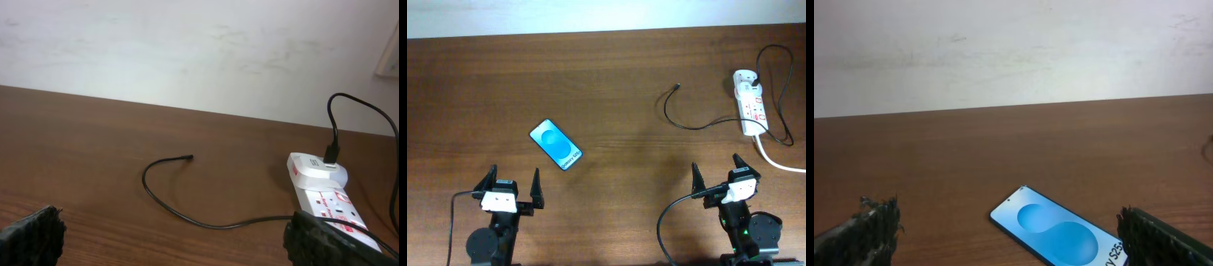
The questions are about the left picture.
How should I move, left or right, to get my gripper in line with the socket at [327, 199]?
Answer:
Right.
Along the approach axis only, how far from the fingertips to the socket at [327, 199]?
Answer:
18.7 centimetres.
